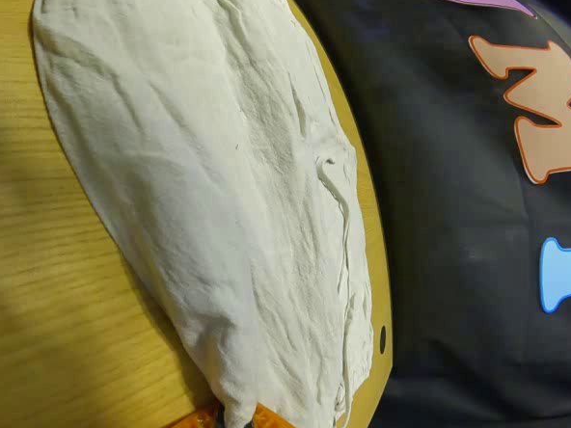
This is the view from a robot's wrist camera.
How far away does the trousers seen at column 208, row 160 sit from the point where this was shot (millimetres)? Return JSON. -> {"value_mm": 124}
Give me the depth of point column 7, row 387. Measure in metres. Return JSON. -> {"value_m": 0.044}
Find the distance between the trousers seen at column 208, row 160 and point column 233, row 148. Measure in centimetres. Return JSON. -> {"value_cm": 4.0}
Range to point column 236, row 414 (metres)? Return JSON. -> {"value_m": 0.097}
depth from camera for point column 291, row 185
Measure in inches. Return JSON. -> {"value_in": 7.6}
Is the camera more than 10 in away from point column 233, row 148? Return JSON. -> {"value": false}
